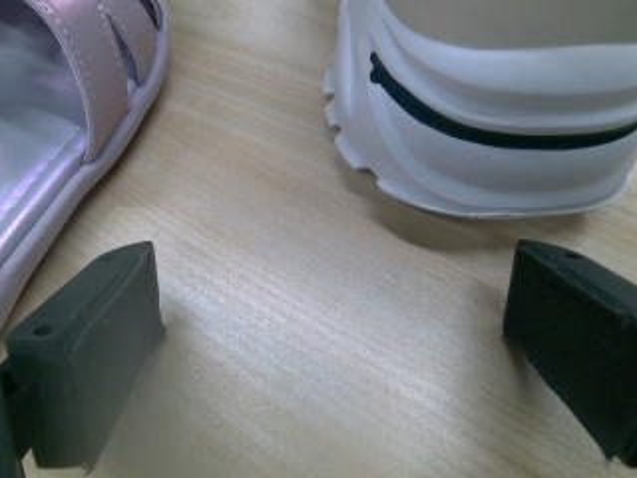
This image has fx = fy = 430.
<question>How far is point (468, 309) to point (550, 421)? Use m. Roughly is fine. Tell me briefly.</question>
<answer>About 0.03 meters apart.</answer>
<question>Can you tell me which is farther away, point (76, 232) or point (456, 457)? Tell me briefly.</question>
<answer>Farther: point (76, 232)</answer>
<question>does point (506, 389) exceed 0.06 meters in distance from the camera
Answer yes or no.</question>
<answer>yes</answer>
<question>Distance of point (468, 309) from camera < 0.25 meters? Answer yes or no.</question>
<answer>yes</answer>
